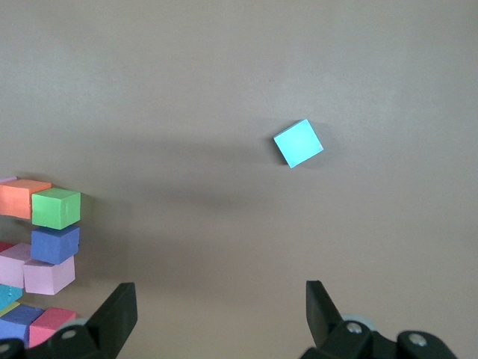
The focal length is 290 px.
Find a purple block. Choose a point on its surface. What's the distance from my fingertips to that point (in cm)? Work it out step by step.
Where the fingertips would meet: at (221, 286), depth ≈ 16.4 cm
Purple block: at (54, 246), depth ≈ 54.2 cm
Ahead = object depth - fingertip depth = 54.2 - 16.4 = 37.8 cm
Right of the fingertips ≈ -34.3 cm
Down from the fingertips ≈ 6.5 cm
Total distance = √(ahead² + right² + down²) = √(37.8² + (-34.3)² + 6.5²) = 51.5 cm
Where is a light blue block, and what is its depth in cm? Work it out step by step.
Pixel: (297, 142)
Edge pixels: (282, 152), (314, 134)
Size in the image = √((314 - 282)² + (152 - 134)²) = 37 px
True size ≈ 6.0 cm
Depth = focal length × true size / size in the image = 290 × 6.0 / 37 = 47.0 cm
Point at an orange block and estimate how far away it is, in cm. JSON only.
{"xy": [16, 192], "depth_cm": 53.0}
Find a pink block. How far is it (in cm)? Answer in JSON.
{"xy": [45, 278], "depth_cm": 55.2}
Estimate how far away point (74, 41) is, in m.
0.533
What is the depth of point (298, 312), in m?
0.586
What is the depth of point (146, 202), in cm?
57.6
